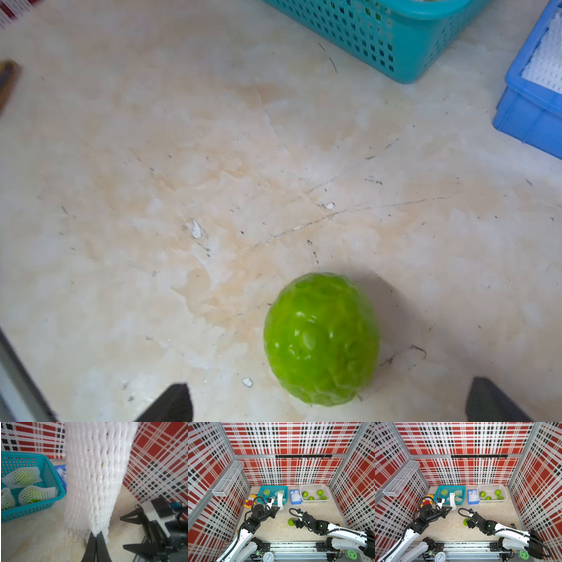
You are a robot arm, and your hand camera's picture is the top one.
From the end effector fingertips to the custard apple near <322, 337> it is 10 cm.
